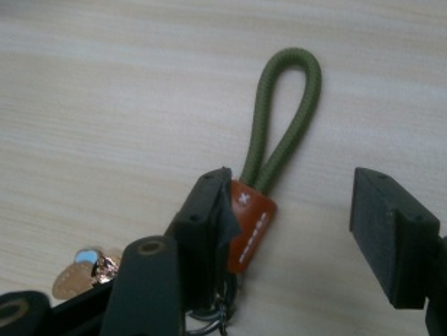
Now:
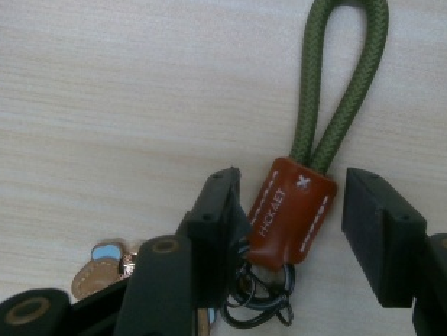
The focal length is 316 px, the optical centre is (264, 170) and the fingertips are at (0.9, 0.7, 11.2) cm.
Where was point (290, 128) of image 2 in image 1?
[242, 159]
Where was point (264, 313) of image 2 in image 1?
[208, 325]
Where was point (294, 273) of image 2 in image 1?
[235, 285]
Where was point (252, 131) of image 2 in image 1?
[215, 161]
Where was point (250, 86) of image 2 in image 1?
[216, 127]
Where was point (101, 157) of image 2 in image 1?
[101, 178]
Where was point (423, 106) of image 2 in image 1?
[355, 144]
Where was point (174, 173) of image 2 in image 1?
[152, 193]
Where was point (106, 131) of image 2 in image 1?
[107, 158]
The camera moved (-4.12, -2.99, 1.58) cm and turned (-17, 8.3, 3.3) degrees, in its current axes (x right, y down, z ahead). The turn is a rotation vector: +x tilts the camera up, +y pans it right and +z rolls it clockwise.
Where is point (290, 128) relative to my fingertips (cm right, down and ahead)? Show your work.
Match in image 1: (242, 159)
Lens distortion: small
With the camera's turn undone = (242, 159) rotated by (17, -8.3, -3.3) degrees = (189, 63)
Disparity in x = 189 - 290 = -101 px
Pixels from centre = 189 - 264 = -75 px
Depth = (focal length · move right - pixels from centre · move ahead) / disparity = (316 · (-4.12) - (-75) · 1.58) / (-101) = (-1301.92 - (-118.5)) / (-101) = -1183.42 / (-101) = 11.7 cm
Right of the camera = (x - centre x) · depth / focal length = (290 - 264) · 11.7 / 316 = 1.0 cm
Down from the camera = (y - centre y) · depth / focal length = (128 - 170) · 11.7 / 316 = -1.6 cm
From the fingertips = (right, down, depth) - fingertips = (1.0, -1.6, 11.7) - (0.9, 0.7, 11.2) = (0.1, -2.3, 0.5) cm
If I closed now, would that point be between the fingertips? no
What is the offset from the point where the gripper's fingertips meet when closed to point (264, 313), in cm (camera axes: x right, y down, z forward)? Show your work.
Match in image 1: (208, 325)
Lens distortion: small
With the camera's turn undone = (208, 325) rotated by (17, -8.3, -3.3) degrees = (173, 228)
Disparity in x = 173 - 264 = -91 px
Pixels from centre = 173 - 264 = -91 px
Depth = (focal length · move right - pixels from centre · move ahead) / disparity = (316 · (-4.12) - (-91) · 1.58) / (-91) = (-1301.92 - (-143.78)) / (-91) = -1158.14 / (-91) = 12.7 cm
Right of the camera = (x - centre x) · depth / focal length = (264 - 264) · 12.7 / 316 = 0.0 cm
Down from the camera = (y - centre y) · depth / focal length = (313 - 170) · 12.7 / 316 = 5.7 cm
From the fingertips = (right, down, depth) - fingertips = (0.0, 5.7, 12.7) - (0.9, 0.7, 11.2) = (-0.9, 5.0, 1.5) cm
If I closed now, would that point be between the fingertips? no
